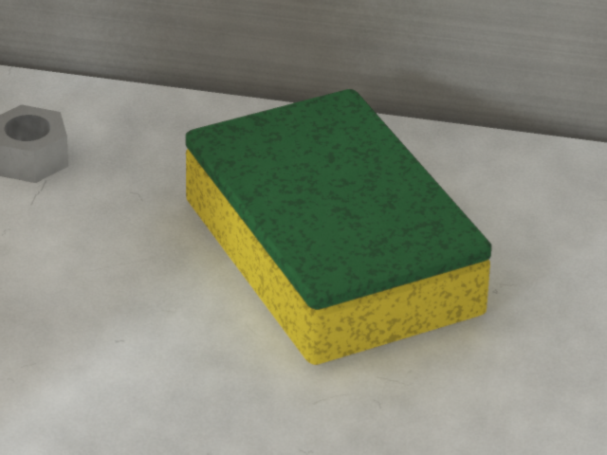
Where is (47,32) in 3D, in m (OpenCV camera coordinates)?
(-0.095, -0.072, 0.926)

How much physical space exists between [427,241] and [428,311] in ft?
0.074

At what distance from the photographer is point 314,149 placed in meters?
0.842

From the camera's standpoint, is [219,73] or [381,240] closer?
[381,240]

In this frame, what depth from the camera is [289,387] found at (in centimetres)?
79.0

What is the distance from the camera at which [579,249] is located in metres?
0.849

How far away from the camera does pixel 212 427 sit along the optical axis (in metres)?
0.774

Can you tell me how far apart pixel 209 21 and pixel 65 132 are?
0.239 feet

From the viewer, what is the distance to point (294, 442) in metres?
0.770

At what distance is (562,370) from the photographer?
0.799 m

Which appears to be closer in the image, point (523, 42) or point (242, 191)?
point (242, 191)

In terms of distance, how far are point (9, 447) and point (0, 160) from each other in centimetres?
14.1

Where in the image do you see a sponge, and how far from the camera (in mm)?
[337, 226], 809 mm

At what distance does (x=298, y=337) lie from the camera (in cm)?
79.9

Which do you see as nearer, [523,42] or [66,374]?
[66,374]

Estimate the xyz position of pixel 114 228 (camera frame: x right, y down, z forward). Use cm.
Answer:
(-6.5, 0.0, 85.4)

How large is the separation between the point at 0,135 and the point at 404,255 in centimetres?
16.3

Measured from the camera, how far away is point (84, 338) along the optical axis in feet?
2.648
